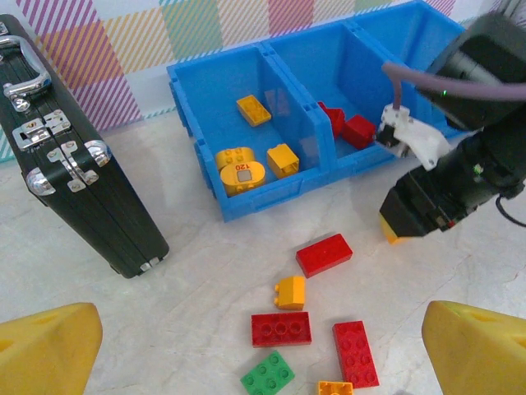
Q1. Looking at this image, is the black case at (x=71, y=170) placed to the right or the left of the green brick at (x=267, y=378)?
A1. Left

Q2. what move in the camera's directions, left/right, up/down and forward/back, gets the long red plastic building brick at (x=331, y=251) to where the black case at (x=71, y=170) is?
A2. Left 23.3 cm; up 8.7 cm; back 15.6 cm

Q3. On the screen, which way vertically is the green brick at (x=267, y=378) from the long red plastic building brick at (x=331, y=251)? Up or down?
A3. Down

